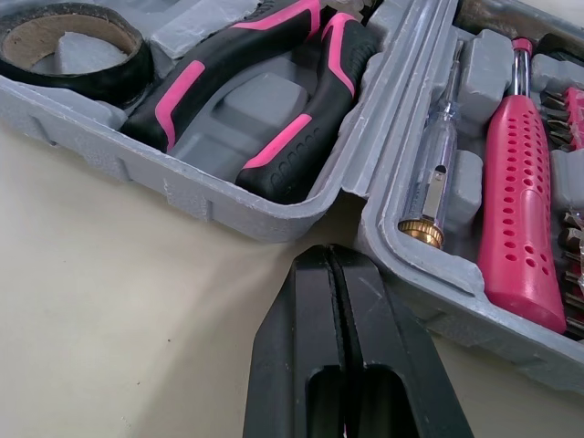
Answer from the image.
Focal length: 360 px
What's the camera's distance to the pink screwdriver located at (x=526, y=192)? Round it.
4 inches

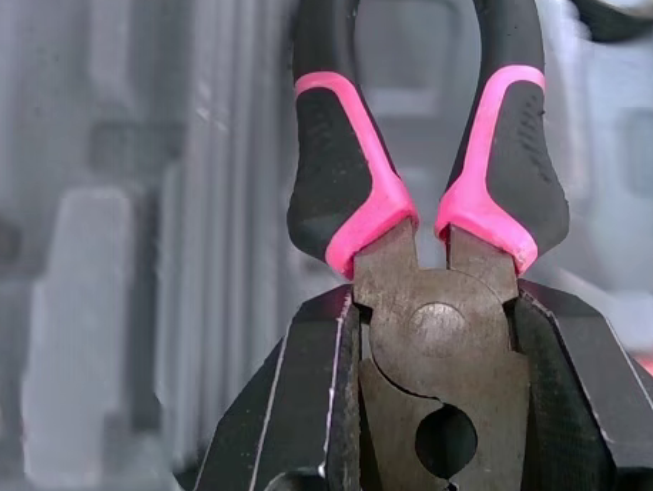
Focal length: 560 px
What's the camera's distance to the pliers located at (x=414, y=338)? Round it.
3 inches

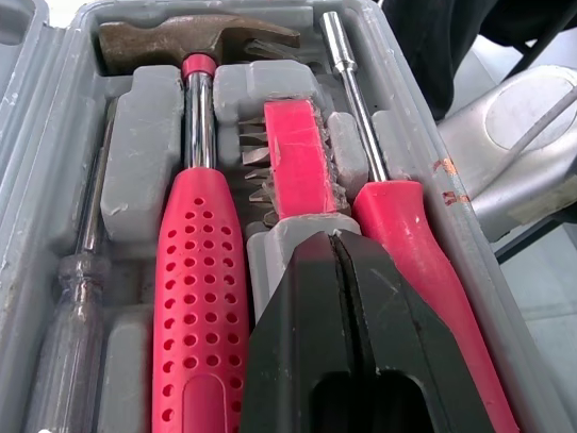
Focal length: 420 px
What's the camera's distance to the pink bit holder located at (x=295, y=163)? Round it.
5 inches

